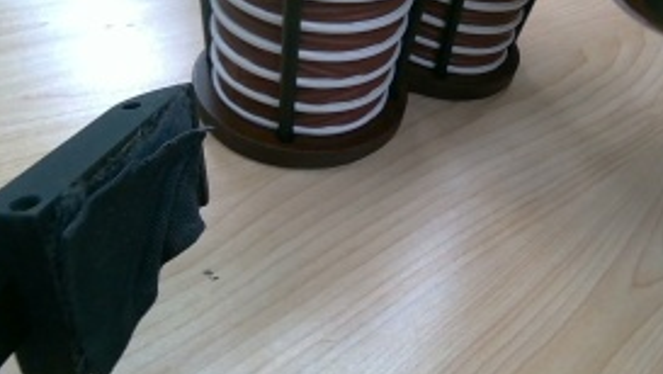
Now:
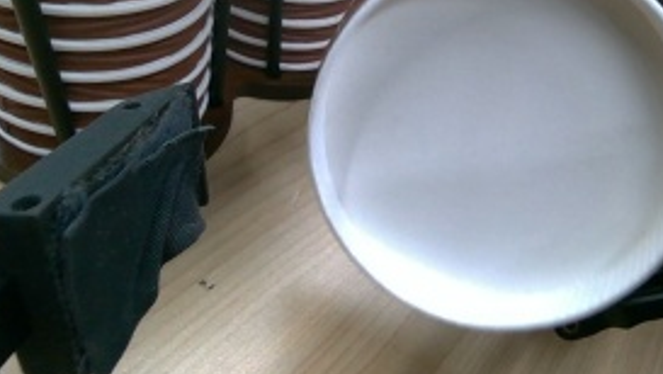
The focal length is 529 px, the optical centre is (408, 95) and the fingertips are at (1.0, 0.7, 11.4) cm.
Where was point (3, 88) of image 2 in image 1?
[241, 59]
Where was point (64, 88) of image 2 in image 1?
[296, 64]
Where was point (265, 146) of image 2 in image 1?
[434, 139]
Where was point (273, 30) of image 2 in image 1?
[447, 34]
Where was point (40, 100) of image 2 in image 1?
[273, 74]
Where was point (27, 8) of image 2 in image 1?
out of view
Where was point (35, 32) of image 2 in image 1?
[290, 12]
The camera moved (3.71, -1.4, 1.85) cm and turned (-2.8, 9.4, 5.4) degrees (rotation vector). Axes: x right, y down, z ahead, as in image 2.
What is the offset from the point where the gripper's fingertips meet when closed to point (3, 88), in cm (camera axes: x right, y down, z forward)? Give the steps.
In image 1: (241, 59)
Lens distortion: small
With the camera's turn undone = (241, 59) rotated by (2.8, -9.4, -5.4) degrees = (134, 51)
Disparity in x = 134 - 3 = 131 px
Pixels from centre = 134 - 408 = -274 px
Depth = (focal length * move right - pixels from centre * move ahead) / disparity = (529 * 3.71 - (-274) * 1.85) / 131 = (1962.59 - (-506.9)) / 131 = 2469.49 / 131 = 18.9 cm
Right of the camera = (x - centre x) * depth / focal length = (3 - 408) * 18.9 / 529 = -14.5 cm
Down from the camera = (y - centre y) * depth / focal length = (88 - 95) * 18.9 / 529 = -0.3 cm
From the fingertips = (right, down, depth) - fingertips = (-14.5, -0.3, 18.9) - (1.0, 0.7, 11.4) = (-15.5, -1.0, 7.5) cm
Between the fingers? no
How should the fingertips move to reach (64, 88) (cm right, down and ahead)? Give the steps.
In image 1: (296, 64)
Lens distortion: small
With the camera's turn undone = (296, 64) rotated by (2.8, -9.4, -5.4) degrees = (197, 51)
Disparity in x = 197 - 64 = 133 px
Pixels from centre = 197 - 408 = -211 px
Depth = (focal length * move right - pixels from centre * move ahead) / disparity = (529 * 3.71 - (-211) * 1.85) / 133 = (1962.59 - (-390.35)) / 133 = 2352.94 / 133 = 17.7 cm
Right of the camera = (x - centre x) * depth / focal length = (64 - 408) * 17.7 / 529 = -11.5 cm
Down from the camera = (y - centre y) * depth / focal length = (88 - 95) * 17.7 / 529 = -0.2 cm
From the fingertips = (right, down, depth) - fingertips = (-11.5, -0.2, 17.7) - (1.0, 0.7, 11.4) = (-12.5, -0.9, 6.3) cm
Between the fingers? no
